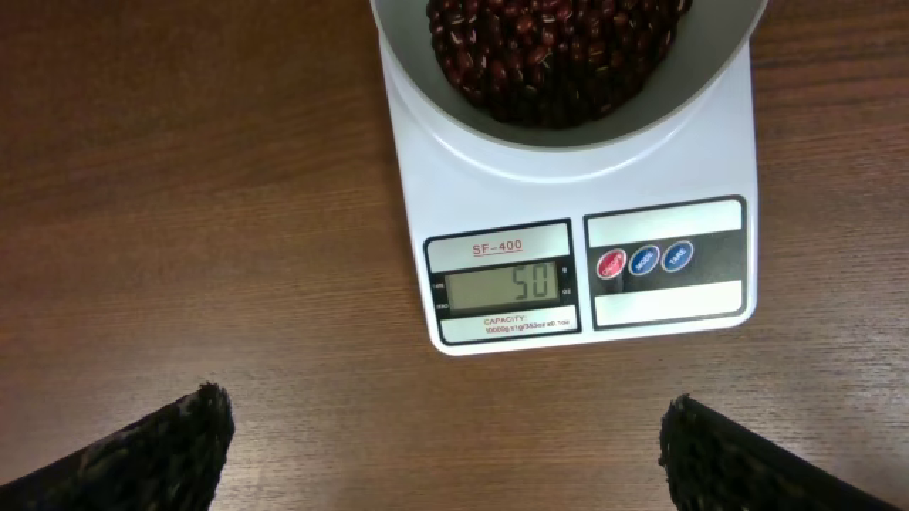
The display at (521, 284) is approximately 17 mm in width.
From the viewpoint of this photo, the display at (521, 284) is 217 mm away.
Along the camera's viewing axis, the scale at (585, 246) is 209 mm out.
